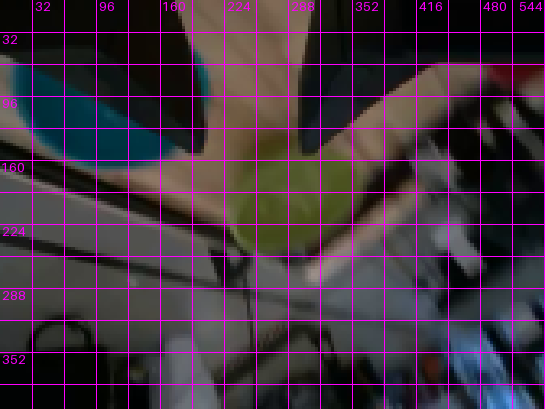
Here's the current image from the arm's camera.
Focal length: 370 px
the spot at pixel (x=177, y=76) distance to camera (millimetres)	83
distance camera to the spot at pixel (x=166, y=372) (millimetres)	2503
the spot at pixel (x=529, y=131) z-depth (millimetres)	371
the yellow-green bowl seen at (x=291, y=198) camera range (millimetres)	564
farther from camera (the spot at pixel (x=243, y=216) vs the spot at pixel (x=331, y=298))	spot at pixel (x=331, y=298)
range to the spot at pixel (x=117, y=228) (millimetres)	1739
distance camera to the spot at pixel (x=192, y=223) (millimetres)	555
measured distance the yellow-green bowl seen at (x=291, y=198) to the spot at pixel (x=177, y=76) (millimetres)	484
